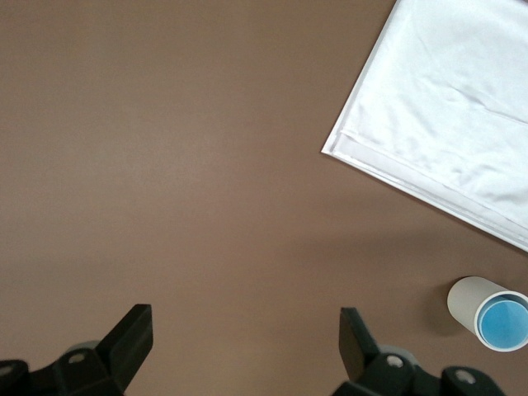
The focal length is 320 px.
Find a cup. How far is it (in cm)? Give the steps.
Position in the image: (492, 311)
Edges: (479, 339), (501, 286)
Size in pixels = sqrt((501 - 479)^2 + (339 - 286)^2) = 57 px
Real size ≈ 8.8 cm
Depth = focal length * real size / size in pixels = 320 * 8.8 / 57 = 49.4 cm
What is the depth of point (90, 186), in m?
0.549
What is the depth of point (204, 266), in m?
0.558
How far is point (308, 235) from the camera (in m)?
0.552
